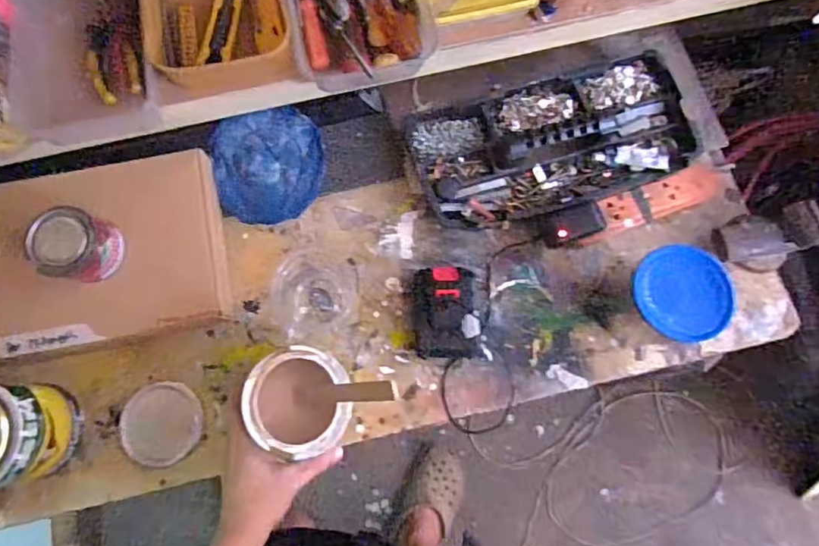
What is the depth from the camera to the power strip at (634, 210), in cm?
71.9
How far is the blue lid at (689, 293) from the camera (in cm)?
60.4
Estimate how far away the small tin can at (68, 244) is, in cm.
61.8
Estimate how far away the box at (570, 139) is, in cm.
74.9
